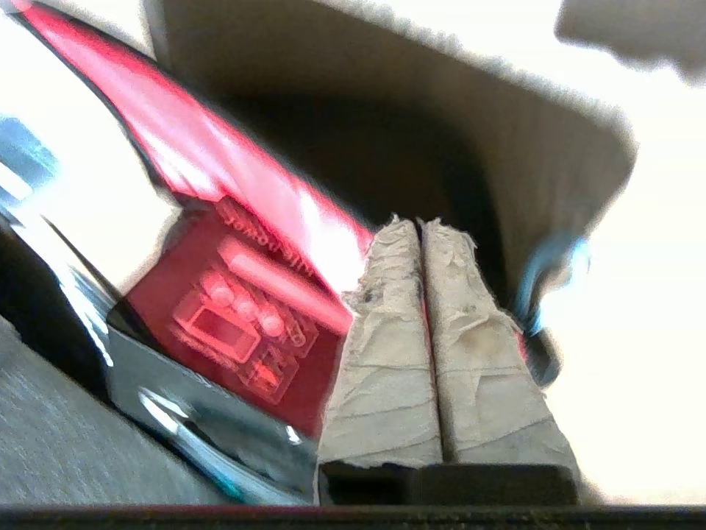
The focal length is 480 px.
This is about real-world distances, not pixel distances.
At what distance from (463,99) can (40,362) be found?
24.33 inches

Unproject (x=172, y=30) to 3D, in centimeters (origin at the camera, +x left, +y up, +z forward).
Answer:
(11.8, 15.3, 31.6)

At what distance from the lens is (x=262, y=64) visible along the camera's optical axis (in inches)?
11.87

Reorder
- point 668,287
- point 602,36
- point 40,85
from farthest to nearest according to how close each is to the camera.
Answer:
1. point 40,85
2. point 668,287
3. point 602,36

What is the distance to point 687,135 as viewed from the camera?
22.1 centimetres

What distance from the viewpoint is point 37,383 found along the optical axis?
0.61m

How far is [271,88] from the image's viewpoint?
0.31 meters

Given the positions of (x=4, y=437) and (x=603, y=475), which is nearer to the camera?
(x=603, y=475)

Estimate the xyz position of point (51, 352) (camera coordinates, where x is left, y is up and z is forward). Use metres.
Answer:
(0.394, -0.114, 0.638)

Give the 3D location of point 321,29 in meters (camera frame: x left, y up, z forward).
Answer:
(0.018, 0.133, 0.270)

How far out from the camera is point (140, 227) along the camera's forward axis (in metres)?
0.51

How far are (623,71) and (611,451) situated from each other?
34.8 centimetres

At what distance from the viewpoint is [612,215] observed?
266 millimetres

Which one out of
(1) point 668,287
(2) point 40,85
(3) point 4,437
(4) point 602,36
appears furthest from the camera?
(3) point 4,437

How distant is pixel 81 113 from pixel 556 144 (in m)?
0.39

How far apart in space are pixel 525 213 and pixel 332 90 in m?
0.14

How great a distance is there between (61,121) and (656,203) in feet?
1.57

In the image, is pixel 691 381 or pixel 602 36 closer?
pixel 602 36

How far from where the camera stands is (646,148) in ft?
0.77

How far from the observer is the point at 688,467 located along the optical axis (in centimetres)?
38.7

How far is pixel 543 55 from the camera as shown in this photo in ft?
0.74

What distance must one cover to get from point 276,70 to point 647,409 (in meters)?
0.37
